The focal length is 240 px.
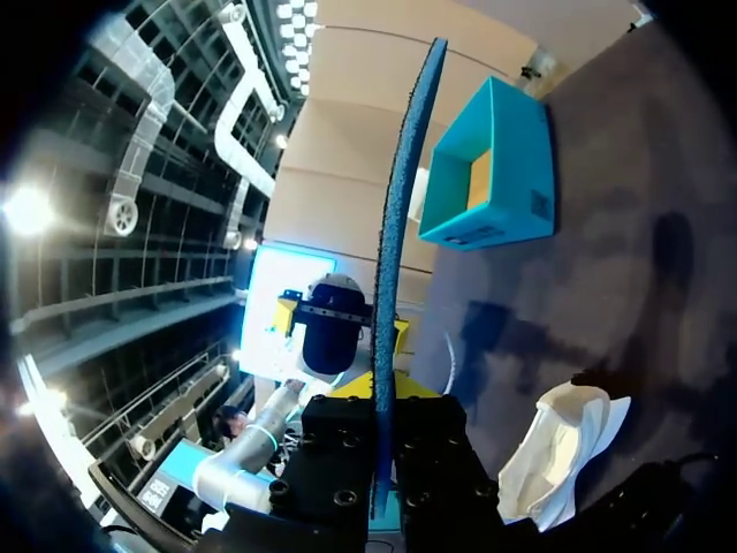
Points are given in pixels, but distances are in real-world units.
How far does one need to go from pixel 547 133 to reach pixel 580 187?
153 mm

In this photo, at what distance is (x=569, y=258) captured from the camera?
288 mm

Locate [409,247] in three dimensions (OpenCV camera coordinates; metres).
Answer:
(0.208, -0.311, 2.058)

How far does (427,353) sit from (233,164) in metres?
5.241

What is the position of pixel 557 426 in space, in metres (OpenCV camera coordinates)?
(0.211, 0.175, 0.200)

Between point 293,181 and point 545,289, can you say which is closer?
point 545,289

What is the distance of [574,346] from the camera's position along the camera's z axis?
9.89 inches

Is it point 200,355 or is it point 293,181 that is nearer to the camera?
point 293,181

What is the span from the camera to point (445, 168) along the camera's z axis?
0.662 metres

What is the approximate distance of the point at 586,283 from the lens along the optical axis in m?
0.250

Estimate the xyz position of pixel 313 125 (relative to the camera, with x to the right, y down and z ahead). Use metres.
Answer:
(-0.639, -1.421, 1.774)

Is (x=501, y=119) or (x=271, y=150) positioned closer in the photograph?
(x=501, y=119)

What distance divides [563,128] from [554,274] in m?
0.280

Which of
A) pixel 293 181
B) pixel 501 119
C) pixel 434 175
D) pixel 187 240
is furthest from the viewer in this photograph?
pixel 187 240

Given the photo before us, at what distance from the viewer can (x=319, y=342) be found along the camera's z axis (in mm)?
285

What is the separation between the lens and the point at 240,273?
5712 mm

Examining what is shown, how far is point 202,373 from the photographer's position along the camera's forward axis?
15.179ft

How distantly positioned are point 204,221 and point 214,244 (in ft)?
2.160

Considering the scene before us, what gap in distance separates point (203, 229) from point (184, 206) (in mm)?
924

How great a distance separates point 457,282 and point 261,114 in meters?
6.670

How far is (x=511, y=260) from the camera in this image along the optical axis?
0.441m

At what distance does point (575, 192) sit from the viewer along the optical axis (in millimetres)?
278

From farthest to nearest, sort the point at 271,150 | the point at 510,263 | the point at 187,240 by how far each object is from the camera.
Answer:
1. the point at 271,150
2. the point at 187,240
3. the point at 510,263
